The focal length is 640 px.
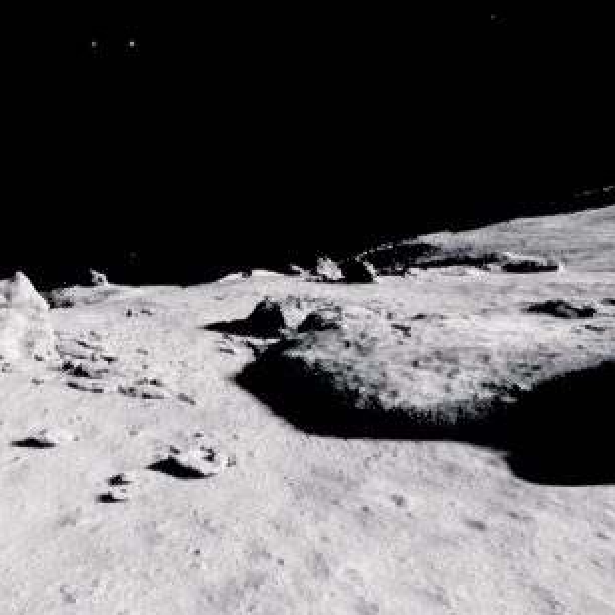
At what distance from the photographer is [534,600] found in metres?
8.76

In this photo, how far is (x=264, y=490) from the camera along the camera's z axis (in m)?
13.4

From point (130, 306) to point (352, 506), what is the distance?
31347 mm

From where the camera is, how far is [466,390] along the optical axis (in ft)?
63.8

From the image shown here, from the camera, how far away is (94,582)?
8883 mm

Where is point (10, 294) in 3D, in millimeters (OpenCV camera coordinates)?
(-11630, -407, 24299)

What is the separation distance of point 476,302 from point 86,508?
40762 mm

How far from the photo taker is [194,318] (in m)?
36.3

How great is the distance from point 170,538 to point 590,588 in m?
6.65

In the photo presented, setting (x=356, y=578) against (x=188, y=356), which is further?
(x=188, y=356)

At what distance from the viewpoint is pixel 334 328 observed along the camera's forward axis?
2903cm

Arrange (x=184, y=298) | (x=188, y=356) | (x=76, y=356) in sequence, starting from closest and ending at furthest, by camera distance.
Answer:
(x=76, y=356), (x=188, y=356), (x=184, y=298)

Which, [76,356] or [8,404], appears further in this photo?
[76,356]

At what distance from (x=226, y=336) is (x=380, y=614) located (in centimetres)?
2407

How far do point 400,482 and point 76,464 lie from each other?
7498mm

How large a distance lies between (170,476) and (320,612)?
673 cm

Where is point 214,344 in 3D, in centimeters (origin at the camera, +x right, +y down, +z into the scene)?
(-450, 192, 3010)

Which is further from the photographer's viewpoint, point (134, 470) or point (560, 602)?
point (134, 470)

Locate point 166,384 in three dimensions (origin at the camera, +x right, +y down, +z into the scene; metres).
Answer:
(-5.13, 2.87, 22.51)

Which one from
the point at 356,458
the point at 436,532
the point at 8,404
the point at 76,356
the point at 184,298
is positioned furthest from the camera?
the point at 184,298

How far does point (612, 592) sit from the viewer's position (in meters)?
9.09

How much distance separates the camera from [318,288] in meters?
59.5

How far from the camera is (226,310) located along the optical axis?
41.1 metres
